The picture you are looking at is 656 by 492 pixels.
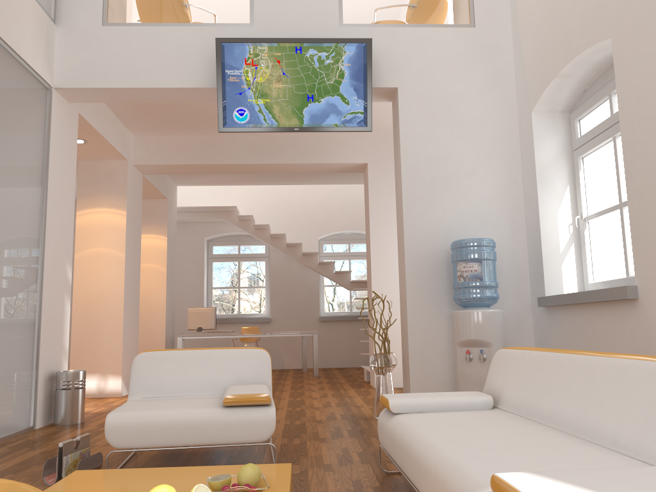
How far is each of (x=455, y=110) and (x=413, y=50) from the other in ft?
2.28

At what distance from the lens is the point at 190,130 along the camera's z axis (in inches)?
294

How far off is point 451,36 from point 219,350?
3.66 m

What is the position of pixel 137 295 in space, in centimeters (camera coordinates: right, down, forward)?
(-259, 67, 771)

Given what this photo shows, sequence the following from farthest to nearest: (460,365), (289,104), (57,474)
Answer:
1. (289,104)
2. (460,365)
3. (57,474)

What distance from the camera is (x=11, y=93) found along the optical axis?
4.44 metres

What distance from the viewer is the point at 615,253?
486cm

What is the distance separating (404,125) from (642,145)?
225 centimetres

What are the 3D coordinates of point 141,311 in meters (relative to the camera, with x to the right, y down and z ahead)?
(-3.04, 1.06, 9.29)

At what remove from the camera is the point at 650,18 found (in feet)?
10.8

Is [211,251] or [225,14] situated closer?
[225,14]

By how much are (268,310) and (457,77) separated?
733cm

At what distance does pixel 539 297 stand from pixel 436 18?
2802 mm

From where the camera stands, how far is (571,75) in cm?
452

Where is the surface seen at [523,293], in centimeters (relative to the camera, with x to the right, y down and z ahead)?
(175, 43, 508)

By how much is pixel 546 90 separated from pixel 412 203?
1.45 metres

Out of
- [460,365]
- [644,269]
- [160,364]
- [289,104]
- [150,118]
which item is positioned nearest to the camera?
[644,269]

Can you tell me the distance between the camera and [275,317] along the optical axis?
1128cm

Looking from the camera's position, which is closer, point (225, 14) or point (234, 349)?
point (234, 349)

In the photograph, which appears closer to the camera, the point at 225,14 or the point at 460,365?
the point at 460,365

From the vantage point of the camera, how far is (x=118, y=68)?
521 centimetres

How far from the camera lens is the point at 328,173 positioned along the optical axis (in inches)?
383

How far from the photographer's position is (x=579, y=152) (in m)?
4.82
